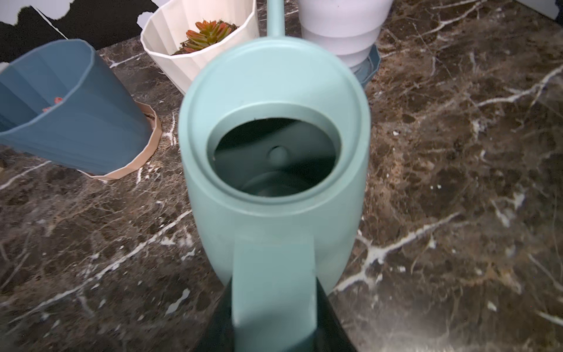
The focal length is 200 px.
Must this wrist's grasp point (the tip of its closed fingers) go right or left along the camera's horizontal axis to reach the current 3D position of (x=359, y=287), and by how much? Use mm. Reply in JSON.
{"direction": "right", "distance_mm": 83}

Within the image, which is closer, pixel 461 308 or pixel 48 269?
pixel 461 308

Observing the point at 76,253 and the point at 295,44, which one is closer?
the point at 295,44

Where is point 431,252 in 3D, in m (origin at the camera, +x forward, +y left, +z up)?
(0.200, -0.157, -0.078)

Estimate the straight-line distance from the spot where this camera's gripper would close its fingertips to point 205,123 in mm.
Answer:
76

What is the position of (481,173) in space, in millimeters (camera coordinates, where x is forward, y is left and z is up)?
(226, -236, -3)

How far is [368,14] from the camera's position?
0.742 ft

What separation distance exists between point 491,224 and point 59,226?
1.749 ft

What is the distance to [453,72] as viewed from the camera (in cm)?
29.3

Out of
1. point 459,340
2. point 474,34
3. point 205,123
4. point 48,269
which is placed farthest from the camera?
point 474,34

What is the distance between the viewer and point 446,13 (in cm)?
35.1

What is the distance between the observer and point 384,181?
0.237 m

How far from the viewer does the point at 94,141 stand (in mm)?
232

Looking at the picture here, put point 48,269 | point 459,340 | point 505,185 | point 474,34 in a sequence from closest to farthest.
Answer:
point 459,340, point 505,185, point 48,269, point 474,34

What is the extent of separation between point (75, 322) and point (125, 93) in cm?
26.0

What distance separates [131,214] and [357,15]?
0.368 m

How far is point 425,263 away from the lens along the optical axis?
0.197 metres

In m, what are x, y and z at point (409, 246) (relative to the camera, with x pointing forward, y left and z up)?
(0.205, -0.139, -0.074)

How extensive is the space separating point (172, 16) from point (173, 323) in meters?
0.342

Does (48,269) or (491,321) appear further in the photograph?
(48,269)

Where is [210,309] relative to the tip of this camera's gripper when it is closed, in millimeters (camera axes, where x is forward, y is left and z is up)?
(112, 70, -86)

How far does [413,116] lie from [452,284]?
0.192 metres

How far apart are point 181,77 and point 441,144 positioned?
31.8 centimetres

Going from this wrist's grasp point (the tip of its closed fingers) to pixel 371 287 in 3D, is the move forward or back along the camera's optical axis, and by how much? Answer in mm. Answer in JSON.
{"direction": "forward", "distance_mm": 100}

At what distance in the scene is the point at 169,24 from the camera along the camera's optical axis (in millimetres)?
257

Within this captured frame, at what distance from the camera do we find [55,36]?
459mm

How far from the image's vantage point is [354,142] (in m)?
0.071
